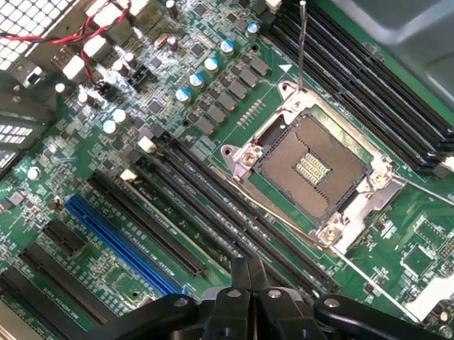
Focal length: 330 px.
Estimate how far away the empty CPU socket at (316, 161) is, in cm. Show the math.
Physical size ≈ 6.4 cm
Edges: (285, 198), (348, 123)
Apparent size = √((348 − 285)² + (198 − 123)²) = 98 px
Depth = focal length × physical size ÷ apparent size = 330 × 6.4 ÷ 98 = 21.6 cm
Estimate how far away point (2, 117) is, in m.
0.163
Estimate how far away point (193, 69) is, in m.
0.212
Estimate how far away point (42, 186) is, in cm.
20.8
